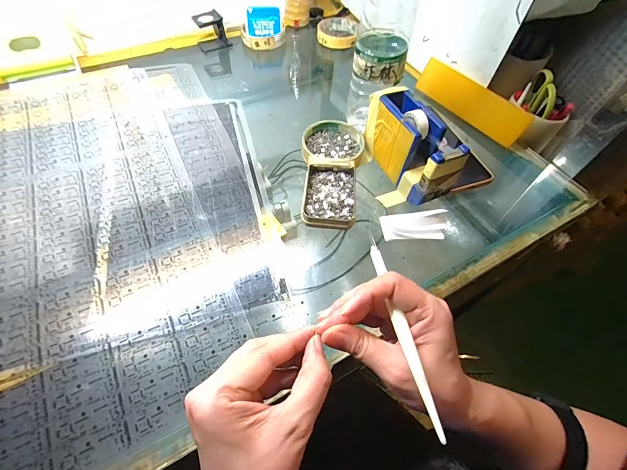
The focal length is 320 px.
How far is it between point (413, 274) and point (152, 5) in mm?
681

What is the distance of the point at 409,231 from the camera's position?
35.6 centimetres

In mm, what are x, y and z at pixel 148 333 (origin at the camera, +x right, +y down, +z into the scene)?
(-148, 88, 283)

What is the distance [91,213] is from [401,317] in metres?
0.35

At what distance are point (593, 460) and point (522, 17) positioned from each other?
474 millimetres

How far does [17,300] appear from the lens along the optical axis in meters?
0.29

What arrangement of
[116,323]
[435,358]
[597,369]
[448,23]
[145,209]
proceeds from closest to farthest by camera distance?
[435,358] → [116,323] → [145,209] → [448,23] → [597,369]

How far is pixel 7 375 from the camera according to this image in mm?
260

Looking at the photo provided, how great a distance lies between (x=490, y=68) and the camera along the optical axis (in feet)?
1.49

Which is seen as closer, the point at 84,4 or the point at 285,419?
the point at 285,419

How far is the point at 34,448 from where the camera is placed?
0.780 feet

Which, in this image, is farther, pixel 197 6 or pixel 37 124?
pixel 197 6

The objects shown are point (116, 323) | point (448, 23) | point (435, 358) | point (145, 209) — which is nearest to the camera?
point (435, 358)

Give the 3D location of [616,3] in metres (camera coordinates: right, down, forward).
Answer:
(0.376, -0.287, 0.393)

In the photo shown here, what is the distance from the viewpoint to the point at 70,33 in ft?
1.72

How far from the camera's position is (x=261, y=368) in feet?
0.63

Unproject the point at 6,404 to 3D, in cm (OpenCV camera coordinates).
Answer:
(-24.1, 13.4, 24.9)

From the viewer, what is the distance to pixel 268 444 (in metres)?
0.17

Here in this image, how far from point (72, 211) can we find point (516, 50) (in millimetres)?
695

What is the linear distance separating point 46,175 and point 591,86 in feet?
2.41

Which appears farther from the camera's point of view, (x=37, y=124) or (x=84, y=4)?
(x=84, y=4)

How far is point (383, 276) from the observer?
0.731 ft

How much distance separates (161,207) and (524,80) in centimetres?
54.1
